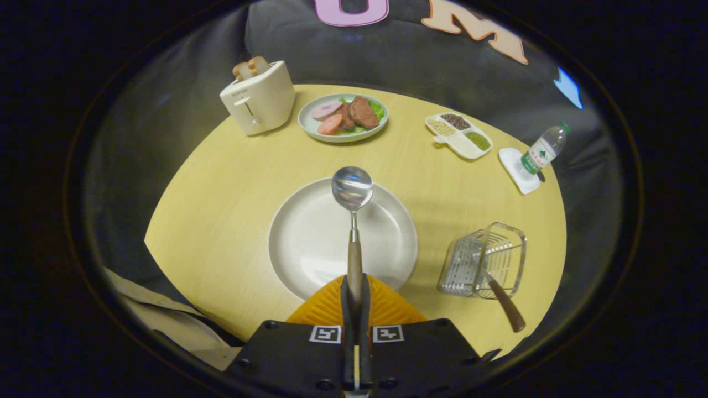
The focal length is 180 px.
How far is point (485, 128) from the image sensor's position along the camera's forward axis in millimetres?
400

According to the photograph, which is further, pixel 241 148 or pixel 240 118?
pixel 241 148

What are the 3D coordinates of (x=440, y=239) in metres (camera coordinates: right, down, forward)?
(0.133, 0.061, 0.267)

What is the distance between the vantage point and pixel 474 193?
30.6 cm

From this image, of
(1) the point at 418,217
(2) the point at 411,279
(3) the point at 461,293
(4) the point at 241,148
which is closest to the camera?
(3) the point at 461,293

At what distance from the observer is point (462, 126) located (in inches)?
14.72

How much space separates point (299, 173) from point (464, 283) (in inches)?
13.17

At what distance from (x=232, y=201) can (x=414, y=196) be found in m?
0.349

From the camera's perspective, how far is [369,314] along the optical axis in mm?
83

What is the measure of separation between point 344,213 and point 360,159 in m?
0.135

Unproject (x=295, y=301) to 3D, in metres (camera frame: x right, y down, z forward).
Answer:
(-0.095, 0.164, 0.224)

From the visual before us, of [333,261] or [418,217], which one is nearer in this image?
[333,261]

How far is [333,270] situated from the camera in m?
0.242

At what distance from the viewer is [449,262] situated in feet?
0.757

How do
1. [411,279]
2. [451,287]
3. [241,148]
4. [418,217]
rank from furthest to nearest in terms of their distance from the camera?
[241,148], [418,217], [411,279], [451,287]

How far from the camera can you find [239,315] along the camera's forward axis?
0.669ft

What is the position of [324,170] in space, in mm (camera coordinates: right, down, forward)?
(-62, -76, 330)

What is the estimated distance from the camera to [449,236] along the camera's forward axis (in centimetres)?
26.9

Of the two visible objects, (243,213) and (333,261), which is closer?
(333,261)

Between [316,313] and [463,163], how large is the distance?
1.315 feet

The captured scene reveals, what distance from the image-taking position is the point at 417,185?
315 mm

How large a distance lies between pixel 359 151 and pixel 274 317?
38.1 cm

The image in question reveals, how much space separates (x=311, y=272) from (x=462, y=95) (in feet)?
2.159
